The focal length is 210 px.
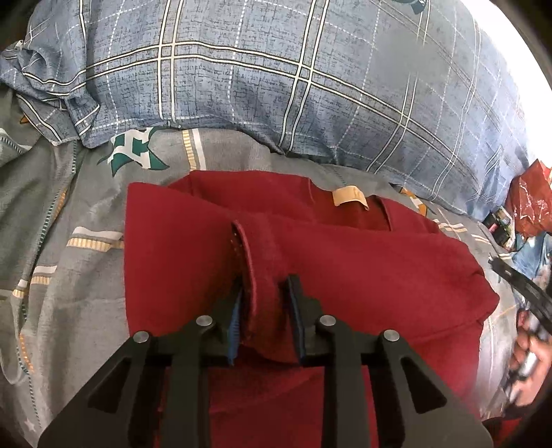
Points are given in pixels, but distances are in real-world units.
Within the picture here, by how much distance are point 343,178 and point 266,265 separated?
0.644 ft

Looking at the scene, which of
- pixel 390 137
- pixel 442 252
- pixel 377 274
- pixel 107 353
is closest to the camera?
pixel 107 353

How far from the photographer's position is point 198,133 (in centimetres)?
19.9

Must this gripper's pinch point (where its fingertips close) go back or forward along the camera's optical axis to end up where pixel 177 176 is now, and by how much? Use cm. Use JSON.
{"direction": "forward", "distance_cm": 5.5}

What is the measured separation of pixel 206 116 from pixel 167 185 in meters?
0.089

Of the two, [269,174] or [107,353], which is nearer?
[107,353]

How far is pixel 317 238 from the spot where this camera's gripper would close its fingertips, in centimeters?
4.6

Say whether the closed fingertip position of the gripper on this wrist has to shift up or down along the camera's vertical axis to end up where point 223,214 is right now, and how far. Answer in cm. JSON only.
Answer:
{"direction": "up", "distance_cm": 4.2}

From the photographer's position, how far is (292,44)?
6.32 inches

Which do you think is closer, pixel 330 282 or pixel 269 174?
pixel 330 282

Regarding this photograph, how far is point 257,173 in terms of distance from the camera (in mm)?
184

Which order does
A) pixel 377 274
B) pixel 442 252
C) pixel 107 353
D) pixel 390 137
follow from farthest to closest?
pixel 390 137 > pixel 442 252 > pixel 377 274 > pixel 107 353

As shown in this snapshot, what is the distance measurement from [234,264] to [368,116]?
0.778 ft

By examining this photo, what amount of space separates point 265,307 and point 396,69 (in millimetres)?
305

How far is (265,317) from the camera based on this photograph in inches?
3.84

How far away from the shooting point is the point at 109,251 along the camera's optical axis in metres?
0.121

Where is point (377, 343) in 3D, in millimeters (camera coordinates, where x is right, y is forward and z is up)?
(43, 65, -45)

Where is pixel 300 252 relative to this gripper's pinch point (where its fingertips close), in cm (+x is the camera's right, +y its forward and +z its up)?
(2.2, 0.3, 1.8)

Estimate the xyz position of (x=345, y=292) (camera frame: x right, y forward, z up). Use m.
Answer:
(0.051, 0.128, -0.043)

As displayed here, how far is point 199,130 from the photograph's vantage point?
199 mm

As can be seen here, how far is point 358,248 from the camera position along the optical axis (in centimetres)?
15.2

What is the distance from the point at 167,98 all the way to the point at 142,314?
20.5 cm

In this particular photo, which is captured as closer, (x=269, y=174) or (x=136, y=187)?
(x=136, y=187)

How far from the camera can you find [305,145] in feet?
0.832

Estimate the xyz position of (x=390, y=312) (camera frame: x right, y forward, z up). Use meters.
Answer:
(0.090, 0.127, -0.063)

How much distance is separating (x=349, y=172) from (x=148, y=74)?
0.279m

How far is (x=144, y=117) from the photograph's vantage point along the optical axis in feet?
0.626
